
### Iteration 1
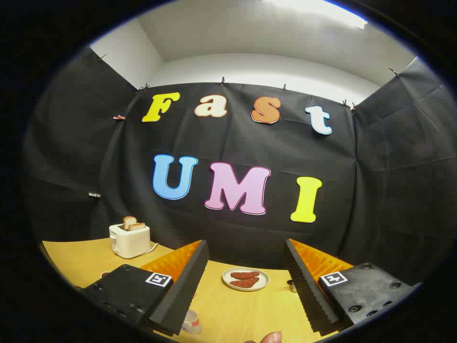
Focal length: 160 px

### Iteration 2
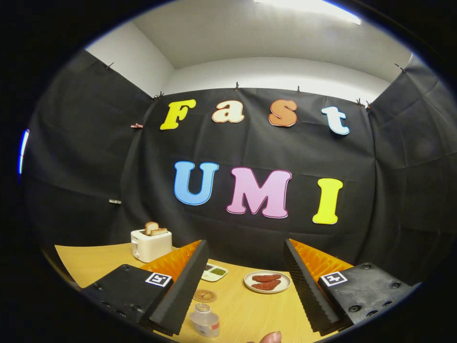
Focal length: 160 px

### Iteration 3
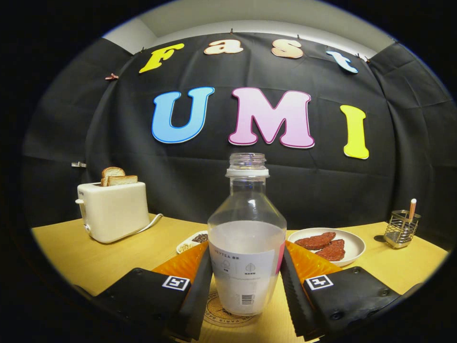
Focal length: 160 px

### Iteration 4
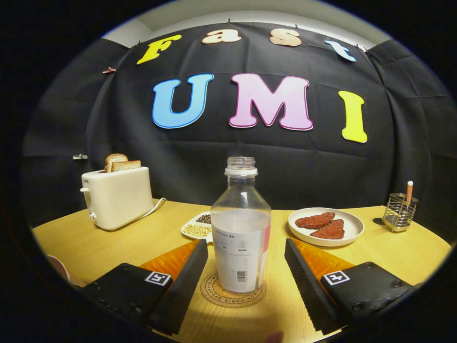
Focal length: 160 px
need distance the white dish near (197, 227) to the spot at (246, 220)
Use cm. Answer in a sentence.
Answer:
In the real scene, the white dish near (197, 227) and the spot at (246, 220) are separated by 24.5 cm, point to point.
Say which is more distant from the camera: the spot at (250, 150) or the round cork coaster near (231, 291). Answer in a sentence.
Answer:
Between the spot at (250, 150) and the round cork coaster near (231, 291), the one lying at greater depth is the spot at (250, 150).
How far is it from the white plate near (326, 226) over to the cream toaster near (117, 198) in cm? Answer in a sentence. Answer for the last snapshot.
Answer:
The estimated distance from the cream toaster near (117, 198) to the white plate near (326, 226) is 53.4 cm.
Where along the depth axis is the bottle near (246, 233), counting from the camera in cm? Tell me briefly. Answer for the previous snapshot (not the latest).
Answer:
The bottle near (246, 233) is at a depth of 9.4 cm.
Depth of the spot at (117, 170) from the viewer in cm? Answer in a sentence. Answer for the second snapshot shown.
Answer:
The camera is separated from the spot at (117, 170) by 109.6 cm.
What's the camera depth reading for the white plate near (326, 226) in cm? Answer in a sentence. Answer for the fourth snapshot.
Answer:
Looking through the camera, the white plate near (326, 226) is about 29.6 cm away.
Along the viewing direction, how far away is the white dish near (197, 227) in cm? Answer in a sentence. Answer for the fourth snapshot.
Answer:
Measured from the camera, the white dish near (197, 227) is 32.9 cm away.
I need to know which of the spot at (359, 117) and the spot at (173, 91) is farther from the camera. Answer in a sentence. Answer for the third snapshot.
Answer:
Between the spot at (359, 117) and the spot at (173, 91), the object deeper in the scene is the spot at (173, 91).
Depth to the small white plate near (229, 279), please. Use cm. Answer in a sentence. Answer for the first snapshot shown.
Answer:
The depth of the small white plate near (229, 279) is 49.3 cm.
